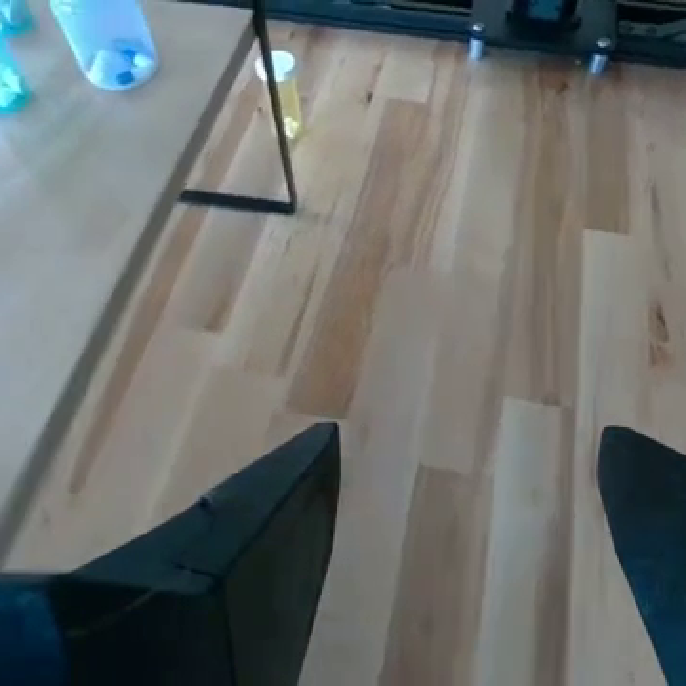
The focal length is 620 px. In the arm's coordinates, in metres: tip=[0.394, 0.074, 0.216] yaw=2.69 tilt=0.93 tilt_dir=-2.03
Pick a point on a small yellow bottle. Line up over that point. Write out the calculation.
Small yellow bottle: pixel (288, 63)
Going straight down, the gripper lands at: (440, 643)
Gap right in the picture ≈ -0.105 m
Gap up in the picture ≈ 0.360 m
Picture right, in the arm's axes = (cos(yaw), sin(yaw)) = (cos(2.69), sin(2.69)) = (-0.900, 0.436)
Picture up, in the arm's axes = (-sin(yaw), cos(yaw)) = (-0.436, -0.900)
Move = gap right * picture right + gap up * picture up = -0.105 * (-0.900, 0.436) + 0.360 * (-0.436, -0.900) = (-0.062, -0.370) m
Goal = tip + move = (0.394, 0.074) + (-0.062, -0.370) = (0.332, -0.296) m
Length of the move = sqrt((-0.062)^2 + (-0.370)^2) = 0.375 m
Lined up already (within 0.02 m)? 0.375 >= 0.02, so no
